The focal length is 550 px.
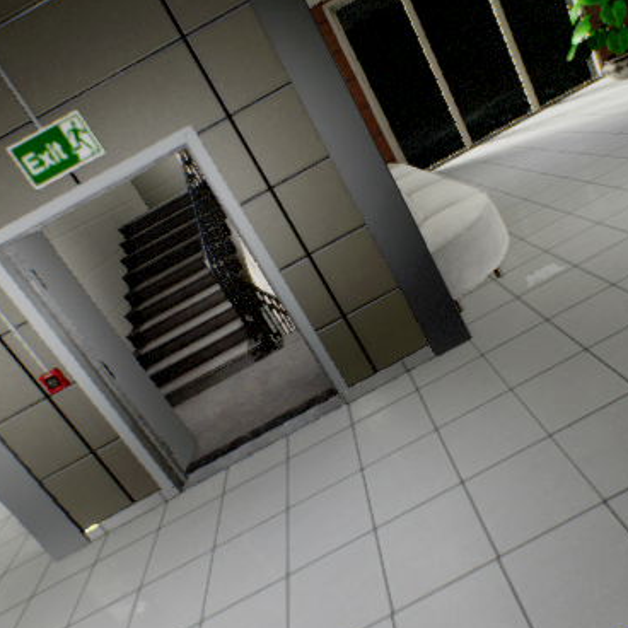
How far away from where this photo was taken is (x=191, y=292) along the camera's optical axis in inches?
264

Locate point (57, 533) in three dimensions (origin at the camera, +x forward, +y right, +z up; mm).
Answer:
(4238, -1824, -1562)

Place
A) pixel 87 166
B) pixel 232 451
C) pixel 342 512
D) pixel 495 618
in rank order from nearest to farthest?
pixel 495 618 < pixel 342 512 < pixel 87 166 < pixel 232 451

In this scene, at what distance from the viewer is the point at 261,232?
3.59 m

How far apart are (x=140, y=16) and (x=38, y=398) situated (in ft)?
8.35

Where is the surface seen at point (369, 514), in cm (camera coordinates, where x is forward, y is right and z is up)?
(292, 31, -104)

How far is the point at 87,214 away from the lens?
7211 millimetres

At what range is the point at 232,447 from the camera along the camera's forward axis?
14.4 feet

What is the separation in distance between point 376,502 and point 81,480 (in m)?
2.30

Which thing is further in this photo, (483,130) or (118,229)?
(483,130)

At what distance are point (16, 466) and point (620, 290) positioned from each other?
425 cm

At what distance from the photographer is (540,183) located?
5983 mm

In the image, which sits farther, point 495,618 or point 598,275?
point 598,275

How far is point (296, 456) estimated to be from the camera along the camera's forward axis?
12.4 feet

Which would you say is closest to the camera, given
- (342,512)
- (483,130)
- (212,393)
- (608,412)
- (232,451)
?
(608,412)

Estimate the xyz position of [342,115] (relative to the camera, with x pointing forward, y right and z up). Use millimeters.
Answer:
(3331, 186, 1247)

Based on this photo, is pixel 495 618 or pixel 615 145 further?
pixel 615 145

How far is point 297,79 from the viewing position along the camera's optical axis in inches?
128

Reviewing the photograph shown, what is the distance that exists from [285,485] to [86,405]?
1500 millimetres

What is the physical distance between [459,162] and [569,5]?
342 cm

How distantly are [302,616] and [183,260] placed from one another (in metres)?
5.29

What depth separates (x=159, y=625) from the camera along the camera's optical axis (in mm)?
3091

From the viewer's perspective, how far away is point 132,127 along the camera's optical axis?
3.35m
